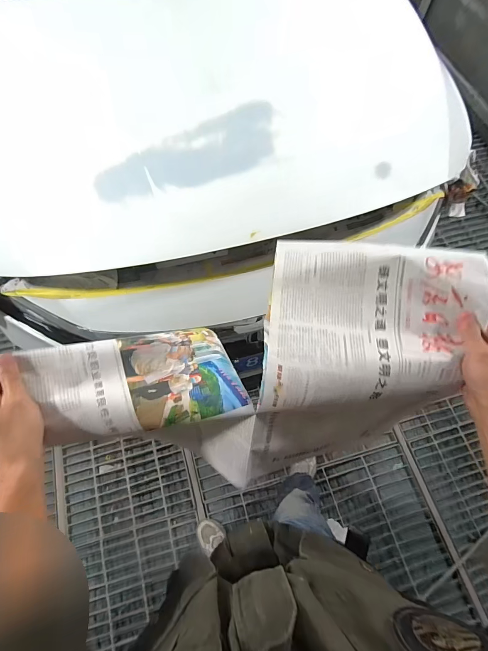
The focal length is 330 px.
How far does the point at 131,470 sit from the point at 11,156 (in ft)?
3.925

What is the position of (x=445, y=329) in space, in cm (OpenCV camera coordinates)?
(25.9, 0.8, 43.7)

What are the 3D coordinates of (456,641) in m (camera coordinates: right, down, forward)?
(0.154, 0.230, 0.233)

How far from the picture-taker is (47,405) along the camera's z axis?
35.2 centimetres

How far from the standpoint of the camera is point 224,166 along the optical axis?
2.723 ft

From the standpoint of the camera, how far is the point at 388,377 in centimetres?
40.7

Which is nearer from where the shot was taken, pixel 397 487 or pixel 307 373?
pixel 307 373

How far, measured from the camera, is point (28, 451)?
318mm

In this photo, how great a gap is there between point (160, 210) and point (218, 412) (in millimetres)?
586

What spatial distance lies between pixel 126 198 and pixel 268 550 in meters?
0.770

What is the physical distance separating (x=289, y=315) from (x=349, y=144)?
64.8 centimetres

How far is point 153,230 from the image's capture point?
80.0 cm

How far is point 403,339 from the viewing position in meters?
0.429

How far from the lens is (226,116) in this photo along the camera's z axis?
88.2 centimetres

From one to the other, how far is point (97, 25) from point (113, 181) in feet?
2.207

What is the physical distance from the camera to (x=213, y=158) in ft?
2.732

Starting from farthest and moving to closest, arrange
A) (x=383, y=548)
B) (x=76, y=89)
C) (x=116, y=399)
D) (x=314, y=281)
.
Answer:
(x=383, y=548), (x=76, y=89), (x=314, y=281), (x=116, y=399)

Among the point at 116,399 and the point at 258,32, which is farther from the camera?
the point at 258,32

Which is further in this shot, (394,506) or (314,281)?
(394,506)

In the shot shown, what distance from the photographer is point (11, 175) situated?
82.3 cm

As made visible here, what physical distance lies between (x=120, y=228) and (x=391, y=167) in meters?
0.695

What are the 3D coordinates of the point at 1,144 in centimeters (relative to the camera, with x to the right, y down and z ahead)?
(-63.1, -46.7, 84.5)

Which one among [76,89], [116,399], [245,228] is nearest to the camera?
[116,399]
